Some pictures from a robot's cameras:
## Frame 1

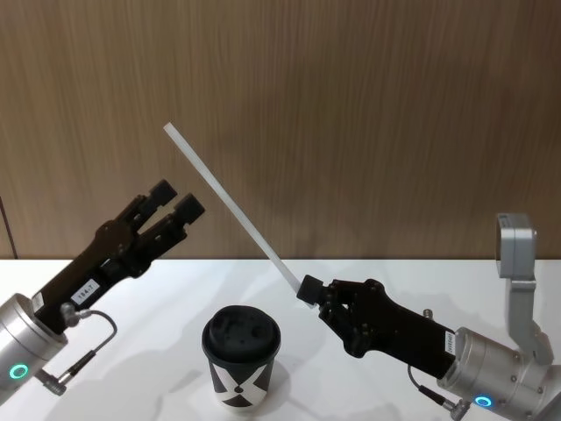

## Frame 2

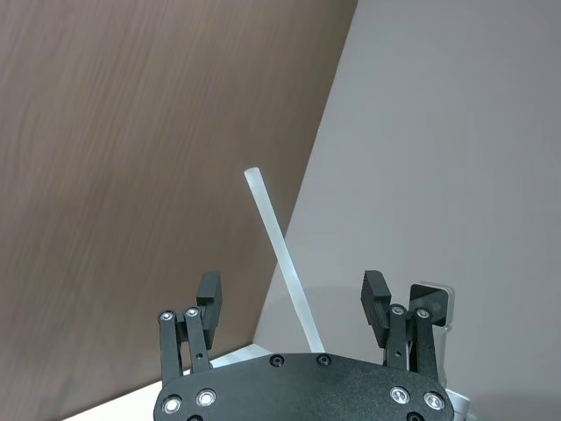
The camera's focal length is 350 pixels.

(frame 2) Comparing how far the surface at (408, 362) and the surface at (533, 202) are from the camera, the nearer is the surface at (408, 362).
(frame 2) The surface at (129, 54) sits 39.3 cm from the camera.
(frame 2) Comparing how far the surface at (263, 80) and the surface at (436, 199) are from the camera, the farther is the surface at (436, 199).
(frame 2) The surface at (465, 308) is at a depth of 73.5 cm.
